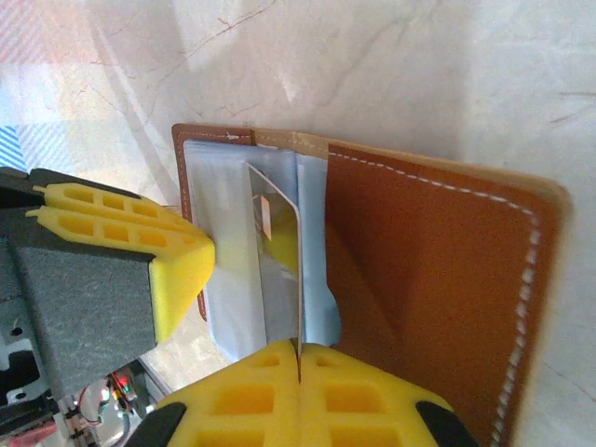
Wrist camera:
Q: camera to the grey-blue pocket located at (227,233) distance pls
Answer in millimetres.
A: Roughly 142 millimetres.
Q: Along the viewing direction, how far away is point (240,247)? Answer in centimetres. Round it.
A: Roughly 14 centimetres.
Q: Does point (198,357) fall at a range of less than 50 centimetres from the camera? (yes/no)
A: Yes.
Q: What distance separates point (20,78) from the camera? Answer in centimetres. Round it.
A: Roughly 40 centimetres.
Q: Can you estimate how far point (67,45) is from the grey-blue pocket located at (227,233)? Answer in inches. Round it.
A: Roughly 9 inches.
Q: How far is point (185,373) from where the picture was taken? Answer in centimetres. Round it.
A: Roughly 26 centimetres.
